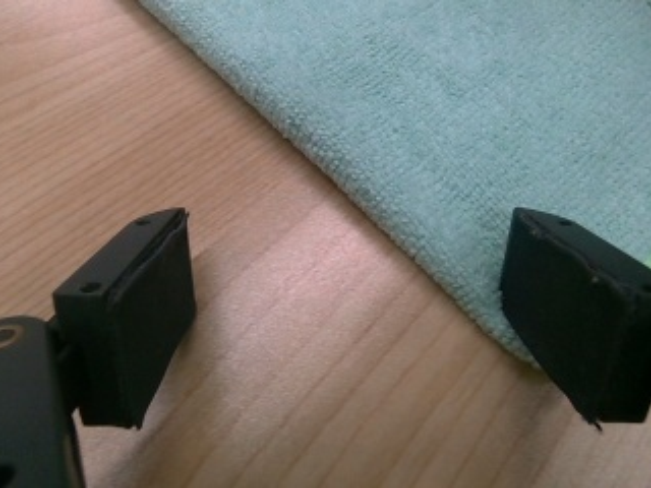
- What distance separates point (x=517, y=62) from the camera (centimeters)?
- The depth of point (x=517, y=62) is 12.3 cm.
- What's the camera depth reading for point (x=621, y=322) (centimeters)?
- The range from the camera to point (x=621, y=322) is 6.3 cm.
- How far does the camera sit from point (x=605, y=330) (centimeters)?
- The estimated depth of point (x=605, y=330) from the camera is 6.6 cm.
